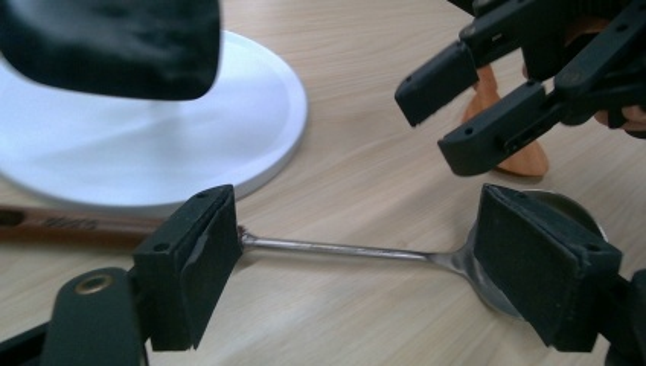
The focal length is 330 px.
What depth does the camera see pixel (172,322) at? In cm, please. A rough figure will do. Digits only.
7

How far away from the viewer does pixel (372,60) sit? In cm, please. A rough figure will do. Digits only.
35

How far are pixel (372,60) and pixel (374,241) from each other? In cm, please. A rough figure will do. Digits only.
22

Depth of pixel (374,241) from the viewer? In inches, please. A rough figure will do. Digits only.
8

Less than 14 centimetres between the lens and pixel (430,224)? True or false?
False

